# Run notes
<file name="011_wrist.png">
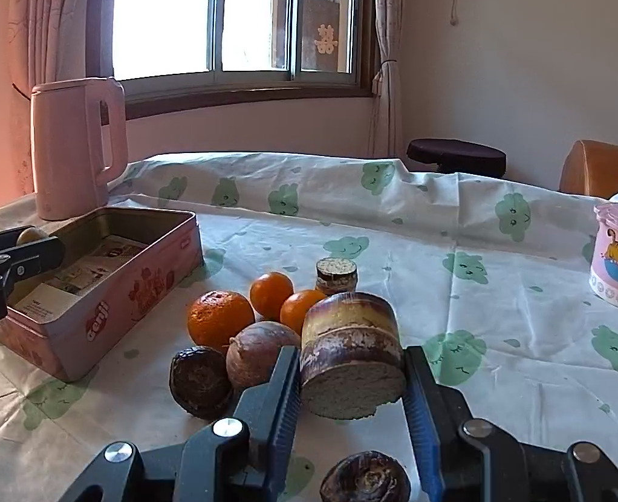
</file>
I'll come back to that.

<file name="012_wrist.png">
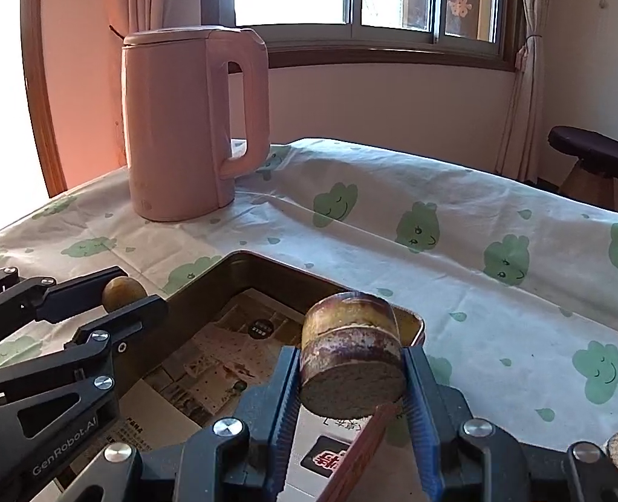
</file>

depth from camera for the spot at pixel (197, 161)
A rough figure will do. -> 0.4 m
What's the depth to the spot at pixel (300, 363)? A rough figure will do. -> 0.1 m
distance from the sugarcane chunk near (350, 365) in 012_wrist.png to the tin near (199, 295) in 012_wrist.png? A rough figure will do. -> 0.2 m
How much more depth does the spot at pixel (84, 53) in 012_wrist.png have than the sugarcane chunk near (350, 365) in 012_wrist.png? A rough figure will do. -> 0.7 m
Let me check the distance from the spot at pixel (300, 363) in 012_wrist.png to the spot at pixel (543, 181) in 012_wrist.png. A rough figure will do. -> 2.5 m
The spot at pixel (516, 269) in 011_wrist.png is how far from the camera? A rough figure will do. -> 0.3 m
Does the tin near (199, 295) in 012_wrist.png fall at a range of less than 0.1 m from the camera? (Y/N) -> N
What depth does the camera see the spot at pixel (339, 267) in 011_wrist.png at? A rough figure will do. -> 0.3 m
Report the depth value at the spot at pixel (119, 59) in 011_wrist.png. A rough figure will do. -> 1.2 m
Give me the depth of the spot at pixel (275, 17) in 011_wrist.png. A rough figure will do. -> 1.7 m
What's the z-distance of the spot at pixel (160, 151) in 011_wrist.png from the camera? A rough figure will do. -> 1.3 m
